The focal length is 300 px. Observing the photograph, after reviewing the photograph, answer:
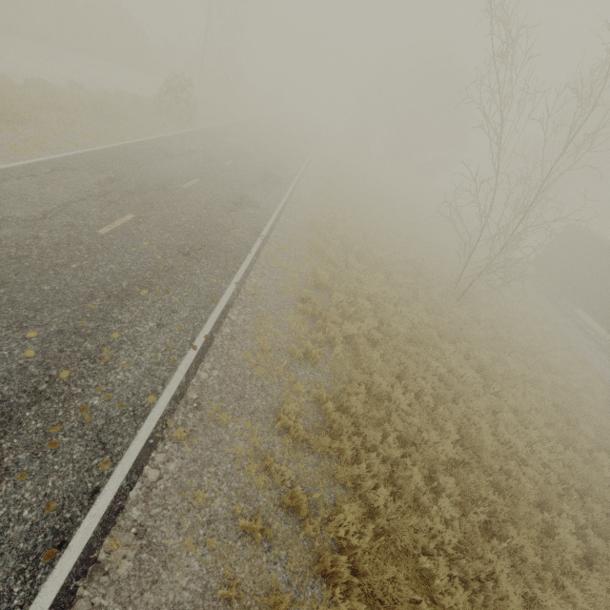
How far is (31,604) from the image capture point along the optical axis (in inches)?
127

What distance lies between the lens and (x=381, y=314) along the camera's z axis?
10852 millimetres

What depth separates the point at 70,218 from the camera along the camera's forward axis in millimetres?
7965

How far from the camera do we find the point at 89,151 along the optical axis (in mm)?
11539

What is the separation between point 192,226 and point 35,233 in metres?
4.09

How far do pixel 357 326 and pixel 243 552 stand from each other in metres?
6.61

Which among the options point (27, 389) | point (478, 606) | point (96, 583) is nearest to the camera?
point (96, 583)

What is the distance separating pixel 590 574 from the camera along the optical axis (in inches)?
250

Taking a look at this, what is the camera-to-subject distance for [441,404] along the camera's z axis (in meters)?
9.00

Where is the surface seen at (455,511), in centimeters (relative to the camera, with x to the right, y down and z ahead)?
(306, 421, 622)

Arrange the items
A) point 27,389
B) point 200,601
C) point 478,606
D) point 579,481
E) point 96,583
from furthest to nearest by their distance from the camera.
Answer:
point 579,481 > point 478,606 > point 27,389 > point 200,601 > point 96,583

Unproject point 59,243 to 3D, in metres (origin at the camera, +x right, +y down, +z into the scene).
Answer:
(-5.74, -1.44, 7.14)

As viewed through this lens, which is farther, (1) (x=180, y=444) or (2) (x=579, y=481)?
(2) (x=579, y=481)

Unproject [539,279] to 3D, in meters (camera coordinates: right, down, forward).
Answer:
(18.16, -1.95, 23.58)

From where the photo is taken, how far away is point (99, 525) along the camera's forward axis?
3.91 metres

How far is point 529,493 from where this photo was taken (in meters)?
6.84

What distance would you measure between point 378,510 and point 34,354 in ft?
21.8

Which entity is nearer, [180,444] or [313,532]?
[313,532]

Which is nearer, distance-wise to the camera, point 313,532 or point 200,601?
point 200,601

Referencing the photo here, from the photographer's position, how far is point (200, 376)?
247 inches
